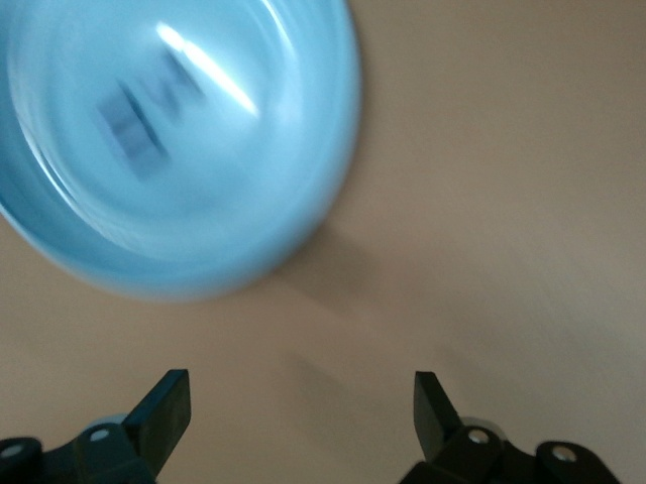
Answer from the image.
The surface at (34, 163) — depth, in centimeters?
The surface at (34, 163) sits about 21 cm away.

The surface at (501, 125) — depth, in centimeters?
The surface at (501, 125) sits about 19 cm away.

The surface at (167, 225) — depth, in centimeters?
The surface at (167, 225) sits about 21 cm away.

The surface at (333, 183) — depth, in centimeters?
The surface at (333, 183) sits about 20 cm away.

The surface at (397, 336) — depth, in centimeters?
The surface at (397, 336) sits about 21 cm away.

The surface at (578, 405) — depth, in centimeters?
The surface at (578, 405) sits about 21 cm away.

